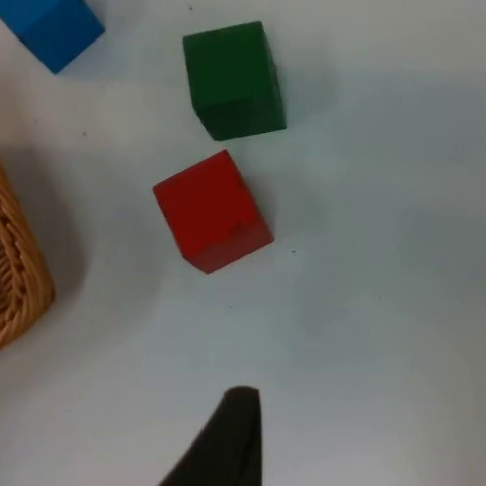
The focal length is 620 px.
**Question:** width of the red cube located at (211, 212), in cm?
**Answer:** approximately 5.0 cm

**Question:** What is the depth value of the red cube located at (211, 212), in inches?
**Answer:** approximately 13.7 in

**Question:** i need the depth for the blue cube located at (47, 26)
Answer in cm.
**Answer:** approximately 40.6 cm

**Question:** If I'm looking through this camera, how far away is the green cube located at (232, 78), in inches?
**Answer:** approximately 14.5 in

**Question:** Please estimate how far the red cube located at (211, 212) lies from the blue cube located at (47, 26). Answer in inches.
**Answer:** approximately 7.0 in

